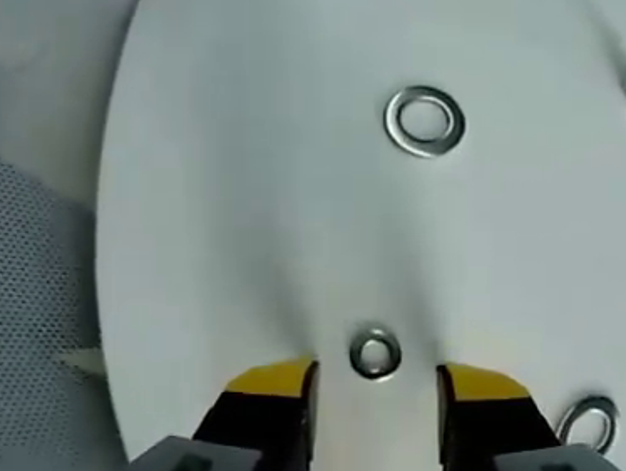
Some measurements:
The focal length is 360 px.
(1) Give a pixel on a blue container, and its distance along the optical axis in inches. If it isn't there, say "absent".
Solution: absent
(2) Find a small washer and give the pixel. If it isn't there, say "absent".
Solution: (377,352)
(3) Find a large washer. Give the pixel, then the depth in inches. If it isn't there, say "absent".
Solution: (425,121), 5.8 inches
